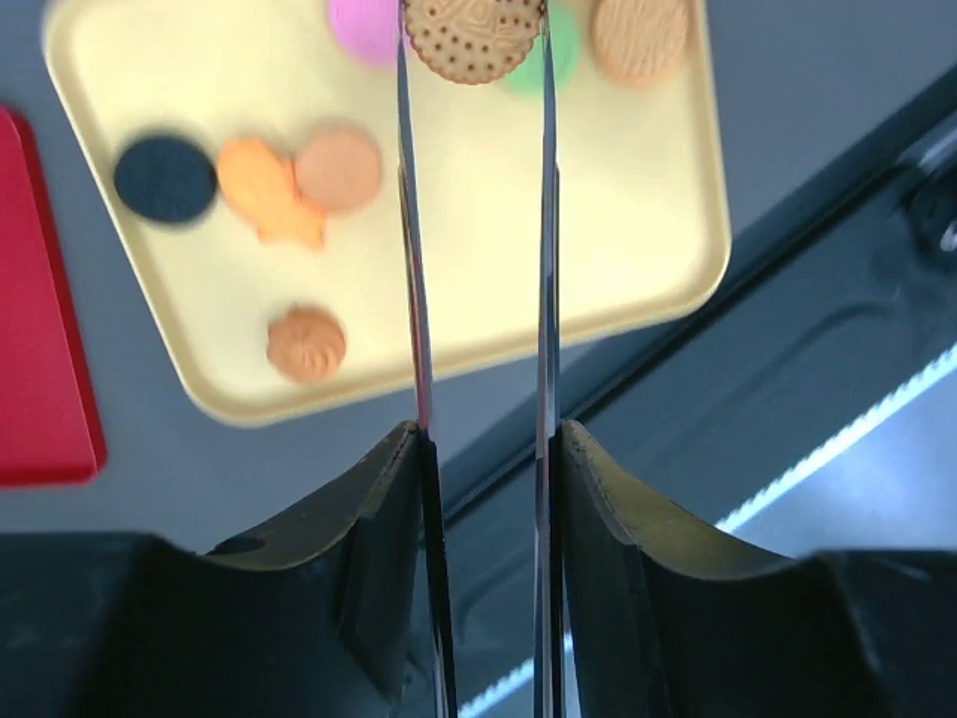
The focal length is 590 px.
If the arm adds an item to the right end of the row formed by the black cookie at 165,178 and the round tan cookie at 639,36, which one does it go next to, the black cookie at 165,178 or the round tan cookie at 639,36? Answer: the round tan cookie
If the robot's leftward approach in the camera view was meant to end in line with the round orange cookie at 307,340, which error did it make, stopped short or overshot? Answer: stopped short
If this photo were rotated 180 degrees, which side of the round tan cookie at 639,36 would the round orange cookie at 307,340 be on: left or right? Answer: right
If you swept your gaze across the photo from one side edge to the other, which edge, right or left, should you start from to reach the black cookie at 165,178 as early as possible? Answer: left
